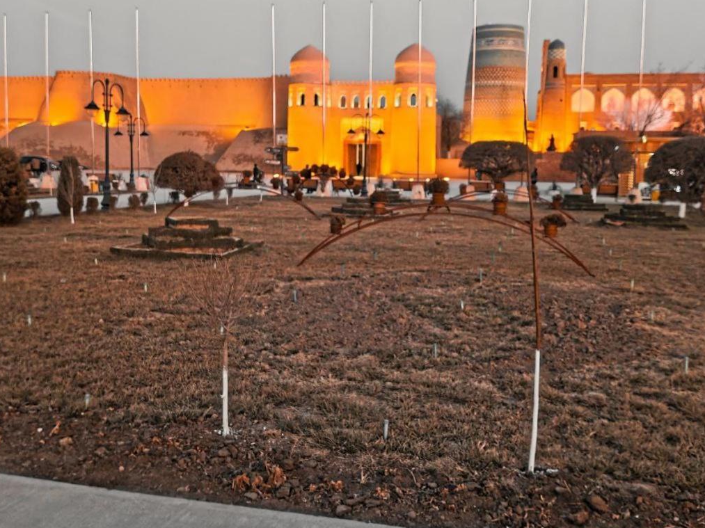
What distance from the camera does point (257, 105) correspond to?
197 feet

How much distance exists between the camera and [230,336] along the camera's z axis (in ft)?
19.8

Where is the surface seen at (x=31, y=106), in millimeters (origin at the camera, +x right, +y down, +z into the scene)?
(-29692, -14577, 62151)

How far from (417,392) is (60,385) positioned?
244 centimetres

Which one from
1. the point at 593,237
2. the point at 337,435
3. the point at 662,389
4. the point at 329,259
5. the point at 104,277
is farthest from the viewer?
the point at 593,237

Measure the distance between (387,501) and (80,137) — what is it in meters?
60.5

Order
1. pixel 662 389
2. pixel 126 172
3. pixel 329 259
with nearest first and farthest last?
pixel 662 389, pixel 329 259, pixel 126 172

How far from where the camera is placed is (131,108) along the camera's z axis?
207ft

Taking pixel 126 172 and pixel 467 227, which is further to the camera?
pixel 126 172

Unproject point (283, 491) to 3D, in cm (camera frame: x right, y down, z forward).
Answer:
(-33, 107, 323)

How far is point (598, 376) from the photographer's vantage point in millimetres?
5064

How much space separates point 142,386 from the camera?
15.4ft

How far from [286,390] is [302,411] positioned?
38 centimetres

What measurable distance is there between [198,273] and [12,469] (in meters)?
4.61

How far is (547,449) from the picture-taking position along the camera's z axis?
374 cm

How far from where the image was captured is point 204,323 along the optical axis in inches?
252

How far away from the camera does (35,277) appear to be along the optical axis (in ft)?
28.1

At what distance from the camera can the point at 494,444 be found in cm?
379

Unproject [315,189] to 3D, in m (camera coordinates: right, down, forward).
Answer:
(-1.55, -3.14, 28.18)

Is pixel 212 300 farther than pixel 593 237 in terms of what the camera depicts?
No

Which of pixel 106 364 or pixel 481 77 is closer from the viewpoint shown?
pixel 106 364

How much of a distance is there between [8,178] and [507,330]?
1172cm

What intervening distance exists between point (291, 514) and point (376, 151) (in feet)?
154
